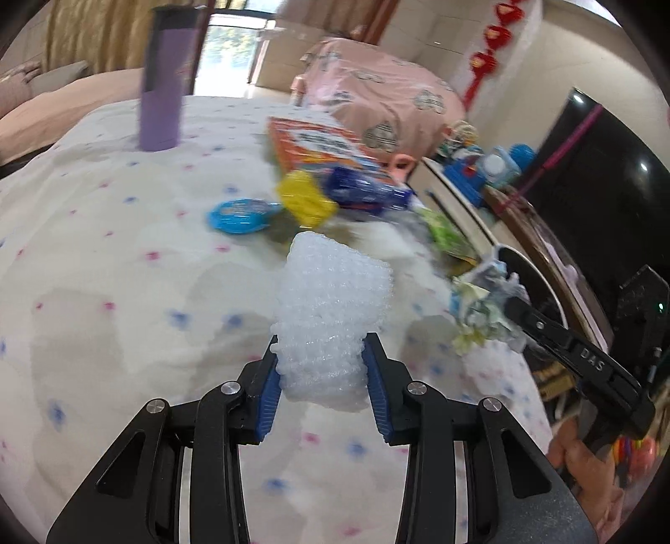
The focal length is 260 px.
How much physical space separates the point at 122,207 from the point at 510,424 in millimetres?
296

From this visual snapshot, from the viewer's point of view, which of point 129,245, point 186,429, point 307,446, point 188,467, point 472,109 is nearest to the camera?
point 186,429

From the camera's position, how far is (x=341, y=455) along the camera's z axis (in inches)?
5.06

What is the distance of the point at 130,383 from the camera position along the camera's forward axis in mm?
112

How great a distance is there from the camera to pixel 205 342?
0.147 metres

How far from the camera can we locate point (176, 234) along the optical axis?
7.40 inches

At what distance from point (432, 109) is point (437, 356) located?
1.470 metres

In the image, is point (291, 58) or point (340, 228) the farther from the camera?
point (291, 58)

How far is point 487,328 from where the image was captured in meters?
0.178

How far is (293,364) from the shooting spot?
0.098 meters

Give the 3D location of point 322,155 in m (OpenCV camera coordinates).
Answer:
(0.001, -0.153, 0.307)

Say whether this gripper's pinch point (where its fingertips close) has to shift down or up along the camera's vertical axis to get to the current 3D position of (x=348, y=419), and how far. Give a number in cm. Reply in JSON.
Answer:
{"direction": "down", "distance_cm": 5.8}

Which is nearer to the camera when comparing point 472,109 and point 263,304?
point 263,304

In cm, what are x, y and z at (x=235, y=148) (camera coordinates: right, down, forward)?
(-11.4, -16.8, 30.2)

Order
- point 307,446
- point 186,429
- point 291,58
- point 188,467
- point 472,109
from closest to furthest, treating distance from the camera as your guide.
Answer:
1. point 186,429
2. point 188,467
3. point 307,446
4. point 472,109
5. point 291,58

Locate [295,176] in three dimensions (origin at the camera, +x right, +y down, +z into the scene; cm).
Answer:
(-2.2, -8.3, 20.7)

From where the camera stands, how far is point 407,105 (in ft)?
3.834

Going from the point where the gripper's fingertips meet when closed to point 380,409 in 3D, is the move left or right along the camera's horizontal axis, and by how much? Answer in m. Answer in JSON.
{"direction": "right", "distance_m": 0.020}

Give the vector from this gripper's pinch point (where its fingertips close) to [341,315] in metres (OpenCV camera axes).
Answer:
(0.009, -0.017, -0.018)

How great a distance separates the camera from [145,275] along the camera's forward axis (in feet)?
0.515

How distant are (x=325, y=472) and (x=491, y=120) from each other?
181.2 centimetres

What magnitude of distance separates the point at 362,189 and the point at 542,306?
0.399 metres

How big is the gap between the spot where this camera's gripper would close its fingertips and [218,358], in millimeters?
67

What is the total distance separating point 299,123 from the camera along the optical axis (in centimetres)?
36.1

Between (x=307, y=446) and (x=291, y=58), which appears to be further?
(x=291, y=58)

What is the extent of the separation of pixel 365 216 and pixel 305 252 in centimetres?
16.5

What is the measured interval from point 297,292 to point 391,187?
0.202m
